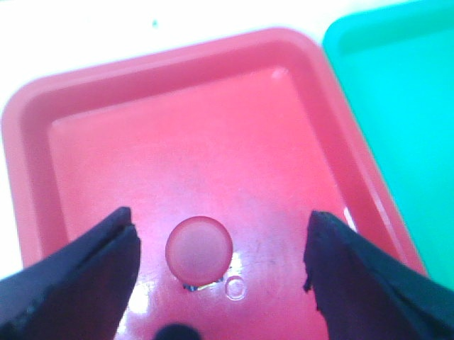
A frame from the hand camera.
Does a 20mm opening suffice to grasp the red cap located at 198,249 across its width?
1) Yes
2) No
2
